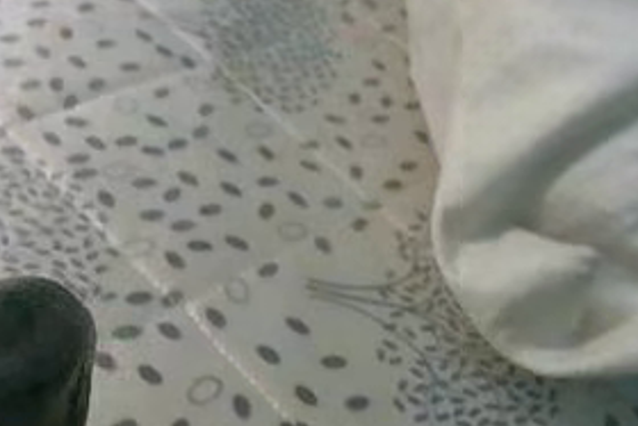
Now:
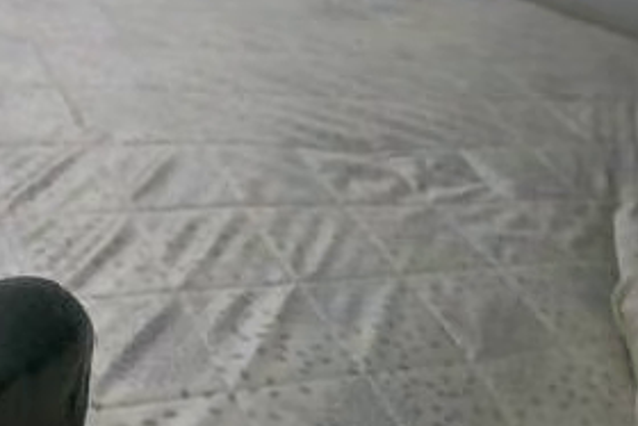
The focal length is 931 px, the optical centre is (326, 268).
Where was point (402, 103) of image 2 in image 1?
out of view
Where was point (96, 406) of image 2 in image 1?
out of view
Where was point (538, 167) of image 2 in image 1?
out of view
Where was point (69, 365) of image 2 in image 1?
on the gripper
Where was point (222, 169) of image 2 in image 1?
out of view
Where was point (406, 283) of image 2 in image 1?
out of view
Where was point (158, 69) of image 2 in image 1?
out of view
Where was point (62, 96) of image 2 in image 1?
out of view
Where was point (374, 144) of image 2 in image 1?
out of view
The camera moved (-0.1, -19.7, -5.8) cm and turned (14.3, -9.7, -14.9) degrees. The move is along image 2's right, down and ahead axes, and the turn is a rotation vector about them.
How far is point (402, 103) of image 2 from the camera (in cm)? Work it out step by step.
In image 1: out of view, so can't triangulate
Depth ~ 99.8 cm
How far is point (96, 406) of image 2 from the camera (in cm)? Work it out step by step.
In image 1: out of view, so can't triangulate
Depth ~ 55.5 cm
